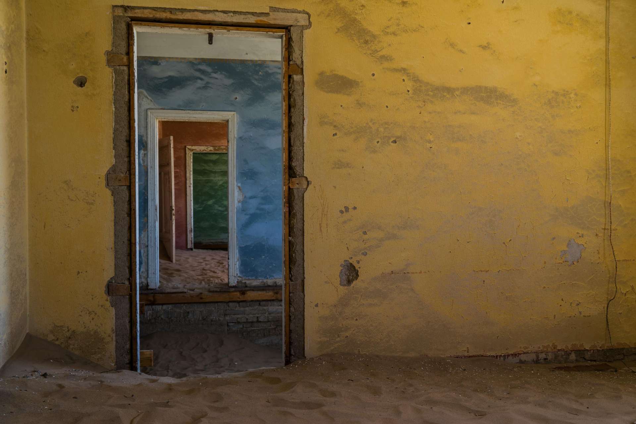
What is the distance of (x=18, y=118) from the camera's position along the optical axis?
281 centimetres

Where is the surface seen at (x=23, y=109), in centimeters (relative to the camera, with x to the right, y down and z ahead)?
(-185, -65, 289)

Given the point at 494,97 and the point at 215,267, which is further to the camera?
the point at 215,267

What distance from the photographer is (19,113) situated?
112 inches

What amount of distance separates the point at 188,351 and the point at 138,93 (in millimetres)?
3170

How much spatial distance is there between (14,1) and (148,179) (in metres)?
3.06

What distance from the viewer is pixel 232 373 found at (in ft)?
10.6

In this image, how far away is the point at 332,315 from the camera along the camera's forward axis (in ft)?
10.6

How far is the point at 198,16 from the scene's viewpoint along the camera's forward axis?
9.94ft

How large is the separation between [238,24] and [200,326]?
3.71 meters

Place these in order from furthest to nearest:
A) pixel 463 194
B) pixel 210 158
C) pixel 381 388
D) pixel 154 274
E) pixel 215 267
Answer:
1. pixel 210 158
2. pixel 215 267
3. pixel 154 274
4. pixel 463 194
5. pixel 381 388

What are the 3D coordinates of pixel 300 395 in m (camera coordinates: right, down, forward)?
(-0.10, 1.02, 2.56)

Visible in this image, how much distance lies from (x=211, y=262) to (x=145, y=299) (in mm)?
2495

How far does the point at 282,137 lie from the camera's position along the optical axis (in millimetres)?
3209

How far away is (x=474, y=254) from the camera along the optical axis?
3.37 metres

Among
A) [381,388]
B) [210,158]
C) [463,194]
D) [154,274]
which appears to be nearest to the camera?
[381,388]

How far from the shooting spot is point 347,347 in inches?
127

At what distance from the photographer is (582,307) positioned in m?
3.49

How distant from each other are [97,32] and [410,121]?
7.14ft

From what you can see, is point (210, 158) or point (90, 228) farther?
point (210, 158)

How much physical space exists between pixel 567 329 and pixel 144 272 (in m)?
4.58

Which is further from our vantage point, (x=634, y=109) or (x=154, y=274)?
(x=154, y=274)

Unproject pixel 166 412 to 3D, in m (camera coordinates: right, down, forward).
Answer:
(-0.72, 0.96, 2.20)
